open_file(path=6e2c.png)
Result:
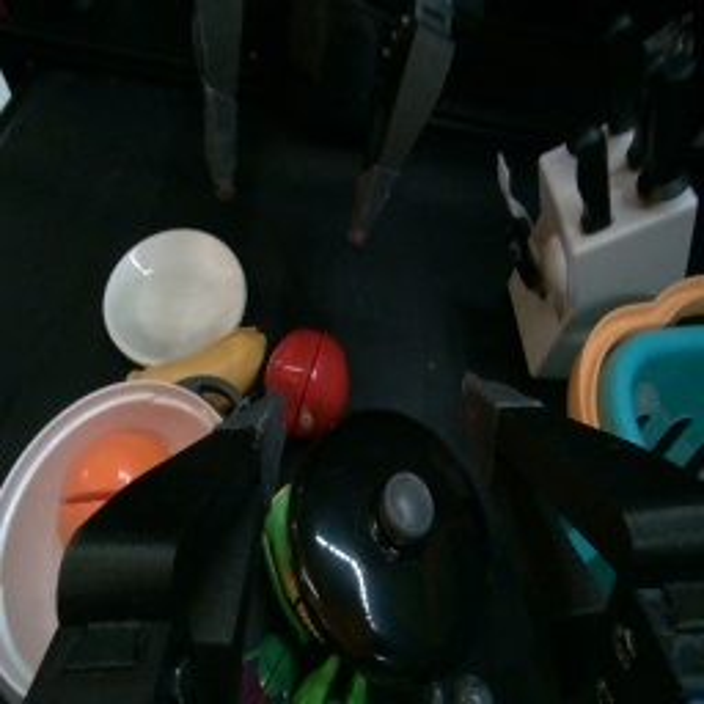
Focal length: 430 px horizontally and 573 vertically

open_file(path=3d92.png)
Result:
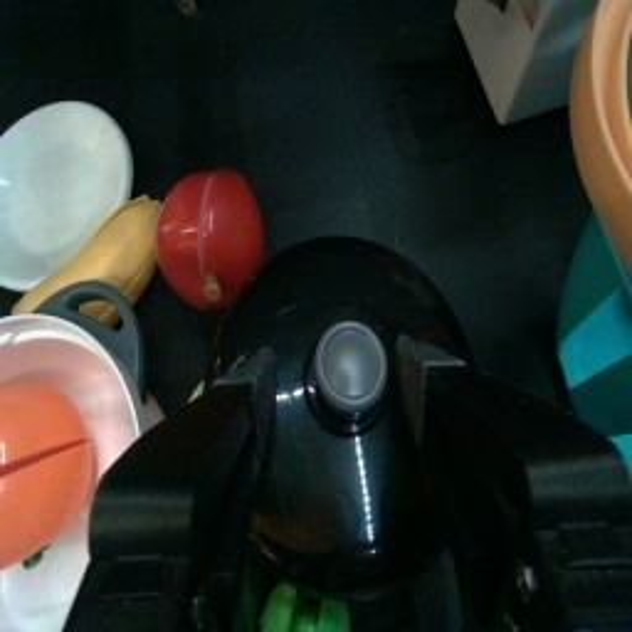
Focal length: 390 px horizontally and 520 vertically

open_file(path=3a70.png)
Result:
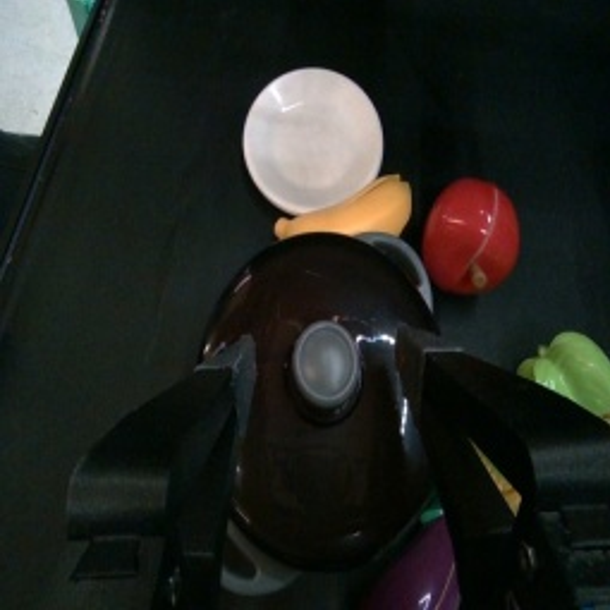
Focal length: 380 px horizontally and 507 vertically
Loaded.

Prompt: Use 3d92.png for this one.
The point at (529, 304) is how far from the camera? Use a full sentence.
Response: The depth of the point at (529, 304) is 0.202 m.

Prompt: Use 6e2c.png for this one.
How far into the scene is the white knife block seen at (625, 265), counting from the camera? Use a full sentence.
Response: The camera depth at the white knife block seen at (625, 265) is 0.251 m.

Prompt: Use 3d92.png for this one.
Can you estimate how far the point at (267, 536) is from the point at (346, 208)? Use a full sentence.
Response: From the point at (346, 208) to the point at (267, 536) it is 0.145 m.

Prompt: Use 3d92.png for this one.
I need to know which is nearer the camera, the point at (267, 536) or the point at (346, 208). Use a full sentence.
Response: The nearer to the camera, of the point at (267, 536) and the point at (346, 208), is the point at (267, 536).

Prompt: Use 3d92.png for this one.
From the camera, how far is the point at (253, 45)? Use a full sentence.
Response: The image puts the point at (253, 45) at a depth of 0.267 m.

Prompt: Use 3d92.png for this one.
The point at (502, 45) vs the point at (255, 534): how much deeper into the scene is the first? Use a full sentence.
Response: The distance from the camera to the point at (502, 45) minus the distance to the point at (255, 534) comes out to 0.083 m.

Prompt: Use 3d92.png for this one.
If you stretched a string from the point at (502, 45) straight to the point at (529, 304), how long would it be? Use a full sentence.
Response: The vector from the point at (502, 45) to the point at (529, 304) has a length of 0.106 m.

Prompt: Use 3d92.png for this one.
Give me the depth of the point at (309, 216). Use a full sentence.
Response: From the lens, the point at (309, 216) is about 0.224 m away.

